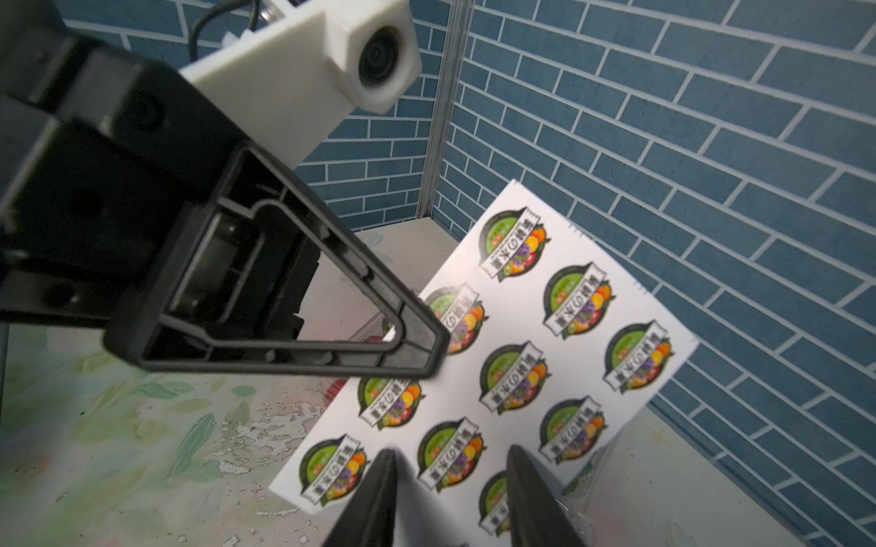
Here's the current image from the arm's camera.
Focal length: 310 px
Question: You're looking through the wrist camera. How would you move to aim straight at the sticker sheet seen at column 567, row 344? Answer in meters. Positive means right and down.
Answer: 0.039, -0.027

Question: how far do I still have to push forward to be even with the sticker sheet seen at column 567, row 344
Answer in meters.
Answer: 0.018

